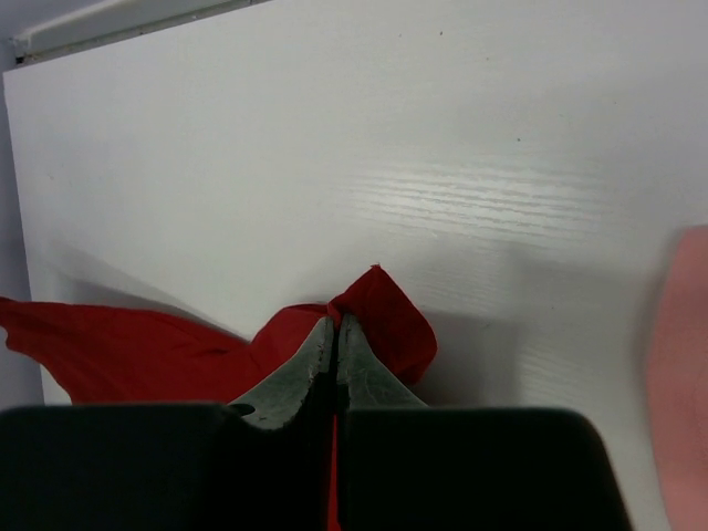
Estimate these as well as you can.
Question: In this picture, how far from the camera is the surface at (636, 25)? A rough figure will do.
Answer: The surface at (636, 25) sits about 18cm away.

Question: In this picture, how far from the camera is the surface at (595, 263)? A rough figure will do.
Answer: The surface at (595, 263) sits about 20cm away.

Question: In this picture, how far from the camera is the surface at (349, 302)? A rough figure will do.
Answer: The surface at (349, 302) sits about 15cm away.

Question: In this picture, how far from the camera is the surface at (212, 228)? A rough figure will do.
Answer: The surface at (212, 228) sits about 36cm away.

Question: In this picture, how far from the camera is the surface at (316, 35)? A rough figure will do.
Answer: The surface at (316, 35) sits about 27cm away.

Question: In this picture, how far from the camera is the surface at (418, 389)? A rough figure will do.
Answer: The surface at (418, 389) sits about 26cm away.

